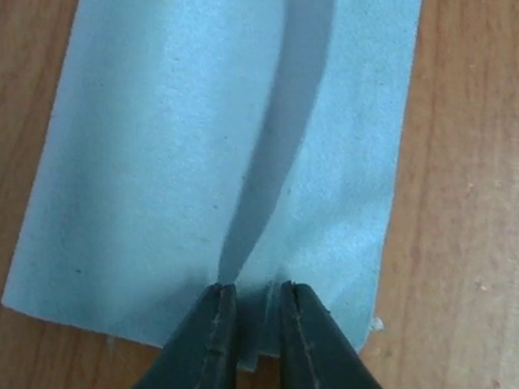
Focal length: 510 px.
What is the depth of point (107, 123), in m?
0.101
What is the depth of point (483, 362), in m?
0.096
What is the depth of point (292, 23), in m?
0.104
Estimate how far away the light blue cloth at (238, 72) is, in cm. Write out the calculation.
Real size ≈ 7.0 cm
Edge pixels: (69, 44), (405, 101)
Size in the image = √((405 - 69)² + (101 - 44)²) = 341 px
Distance = focal length × real size / size in the image = 510 × 7.0 / 341 = 10.5 cm
